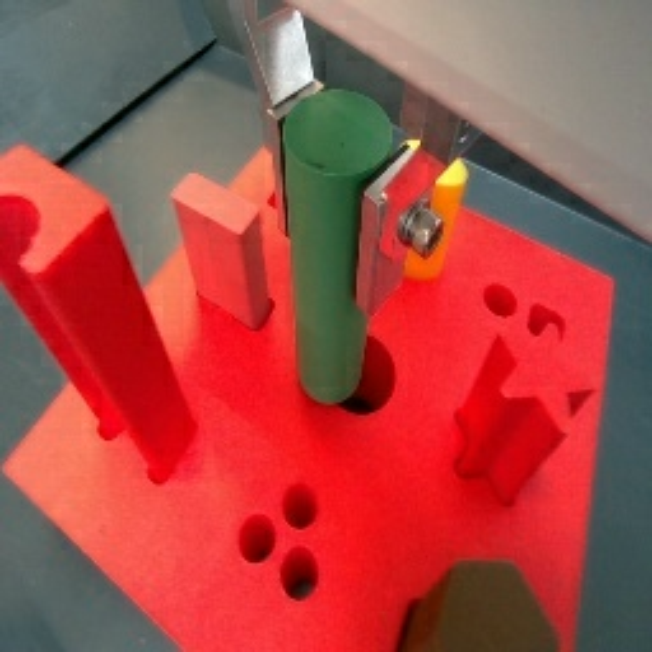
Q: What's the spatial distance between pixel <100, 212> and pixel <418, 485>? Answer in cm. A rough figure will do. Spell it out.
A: Fourteen centimetres.
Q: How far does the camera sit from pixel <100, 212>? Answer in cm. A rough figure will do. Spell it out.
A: Ten centimetres.
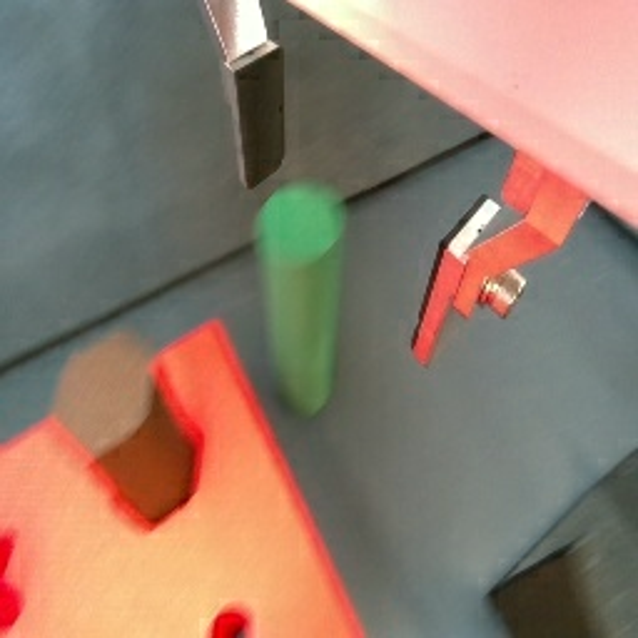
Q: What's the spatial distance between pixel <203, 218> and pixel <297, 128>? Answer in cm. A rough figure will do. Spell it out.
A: Eight centimetres.
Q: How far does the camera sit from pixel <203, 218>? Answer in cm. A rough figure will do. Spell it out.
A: Twenty-six centimetres.
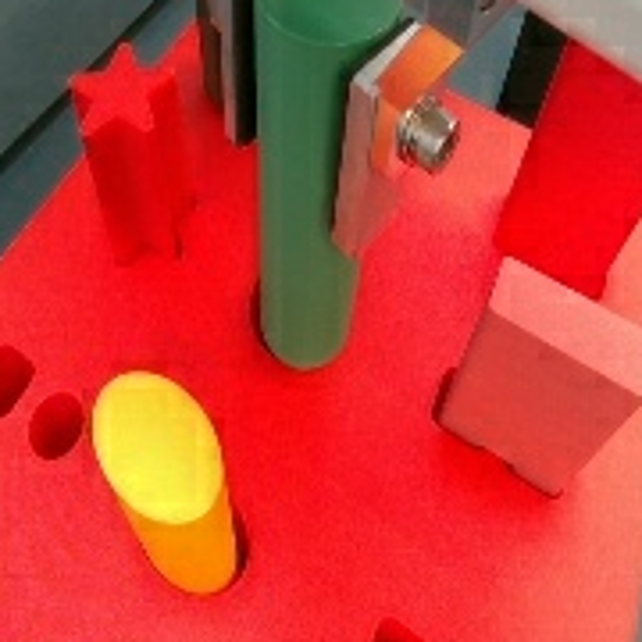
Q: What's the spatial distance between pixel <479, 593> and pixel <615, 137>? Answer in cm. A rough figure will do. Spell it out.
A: Eleven centimetres.
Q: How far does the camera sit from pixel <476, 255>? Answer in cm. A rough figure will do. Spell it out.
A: Twenty-two centimetres.
